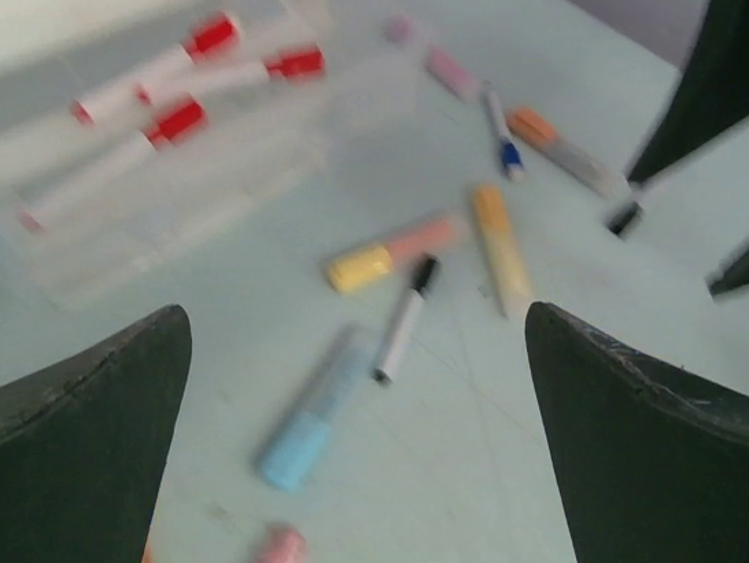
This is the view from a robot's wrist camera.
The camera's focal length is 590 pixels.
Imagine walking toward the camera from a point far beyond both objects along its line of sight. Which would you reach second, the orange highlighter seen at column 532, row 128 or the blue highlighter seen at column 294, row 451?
the blue highlighter
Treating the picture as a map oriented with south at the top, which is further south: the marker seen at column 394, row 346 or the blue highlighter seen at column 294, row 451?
the marker
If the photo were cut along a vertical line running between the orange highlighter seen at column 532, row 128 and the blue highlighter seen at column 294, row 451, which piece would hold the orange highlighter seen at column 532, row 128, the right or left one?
right
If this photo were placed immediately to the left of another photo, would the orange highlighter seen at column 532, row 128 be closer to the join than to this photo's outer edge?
yes
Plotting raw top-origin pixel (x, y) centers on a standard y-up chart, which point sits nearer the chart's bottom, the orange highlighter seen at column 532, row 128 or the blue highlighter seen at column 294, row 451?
the orange highlighter
